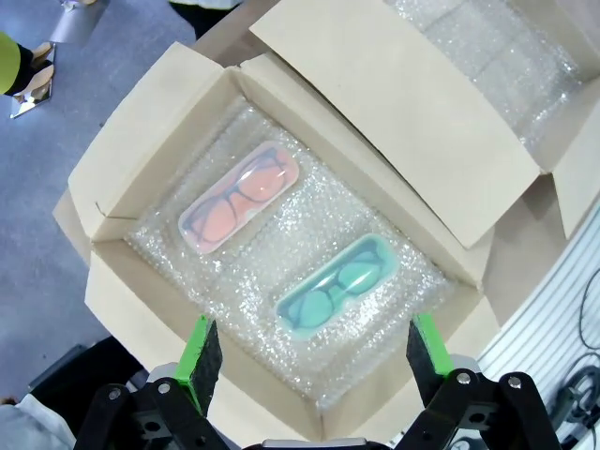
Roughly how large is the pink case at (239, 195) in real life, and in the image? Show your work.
True span ≈ 17.4 cm
Endpoints: (186, 241), (289, 153)
Span in the image = √((289 - 186)² + (241 - 153)²) = 135 px
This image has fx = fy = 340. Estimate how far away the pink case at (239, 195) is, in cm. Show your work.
Depth = focal length · true span / span in the image = 340 · 17.4 / 135 = 43.8 cm
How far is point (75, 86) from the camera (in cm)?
137.3
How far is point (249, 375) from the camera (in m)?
0.363
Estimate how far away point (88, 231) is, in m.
0.329
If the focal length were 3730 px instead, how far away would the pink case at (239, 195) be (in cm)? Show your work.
Depth = focal length · true span / span in the image = 3730 · 17.4 / 135 = 480.8 cm
